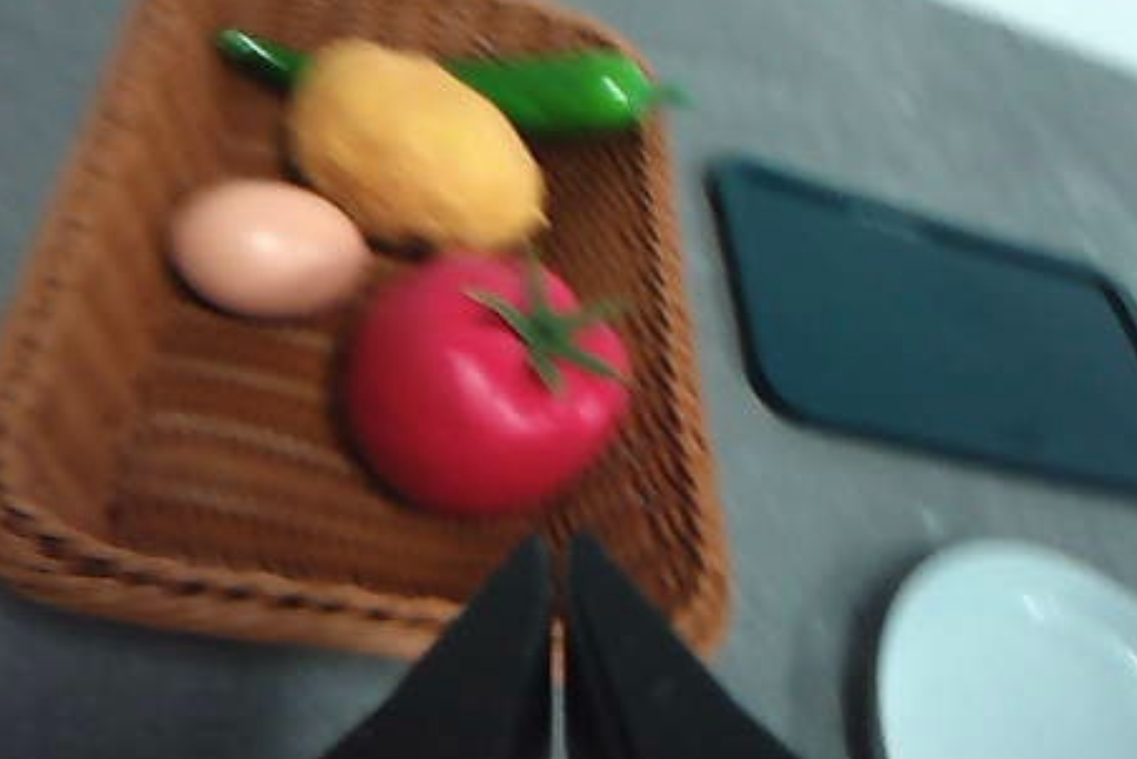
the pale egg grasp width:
4.3 cm
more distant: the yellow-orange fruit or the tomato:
The yellow-orange fruit
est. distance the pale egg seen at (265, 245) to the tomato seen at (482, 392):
8.8 cm
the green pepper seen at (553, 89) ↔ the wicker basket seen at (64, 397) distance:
21.5 cm
